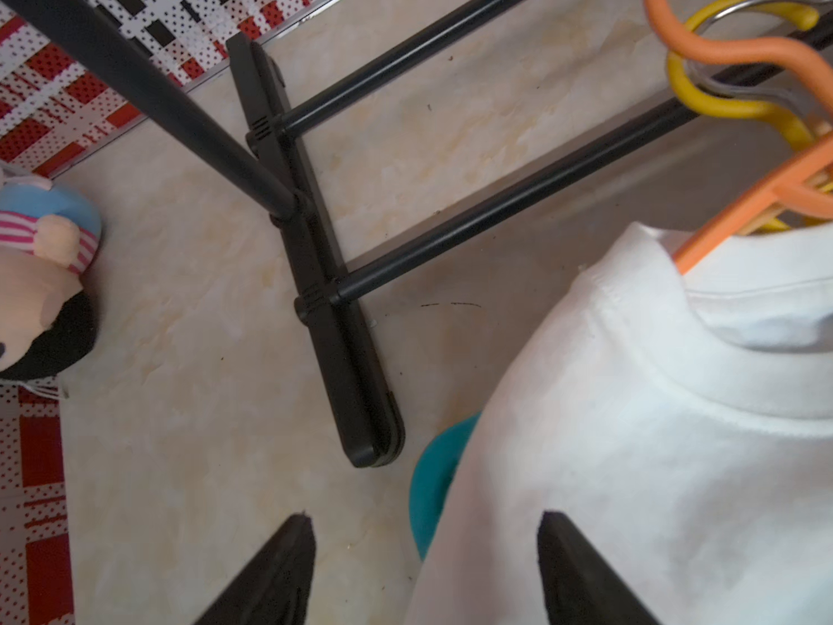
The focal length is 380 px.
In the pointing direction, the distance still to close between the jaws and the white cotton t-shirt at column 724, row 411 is 0.036 m.
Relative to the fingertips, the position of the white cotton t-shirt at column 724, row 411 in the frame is higher.
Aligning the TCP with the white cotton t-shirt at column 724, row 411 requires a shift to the right.
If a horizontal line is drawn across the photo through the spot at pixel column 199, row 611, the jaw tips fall above it.
